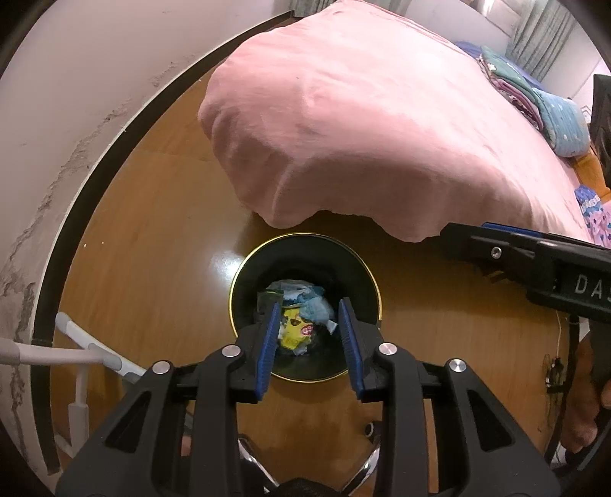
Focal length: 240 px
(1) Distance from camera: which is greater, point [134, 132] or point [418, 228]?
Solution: Point [134, 132].
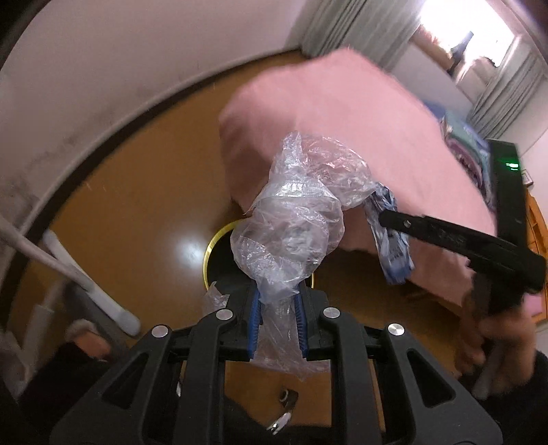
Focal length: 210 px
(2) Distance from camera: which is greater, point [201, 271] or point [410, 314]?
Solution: Point [410, 314].
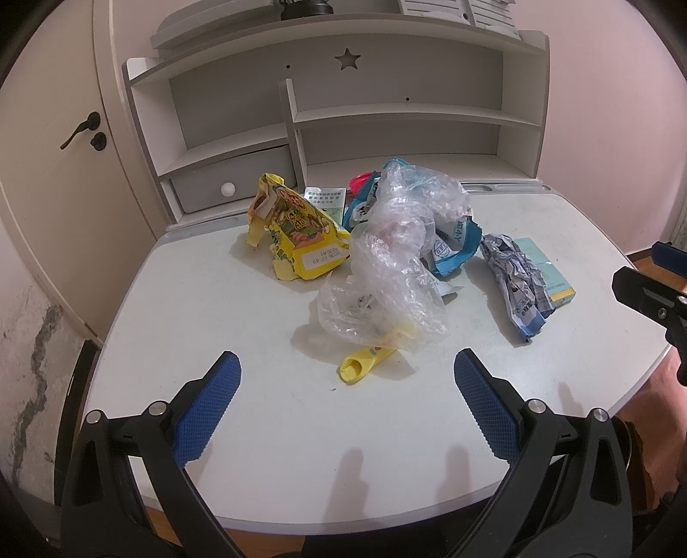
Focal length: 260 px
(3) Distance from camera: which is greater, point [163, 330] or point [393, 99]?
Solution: Point [393, 99].
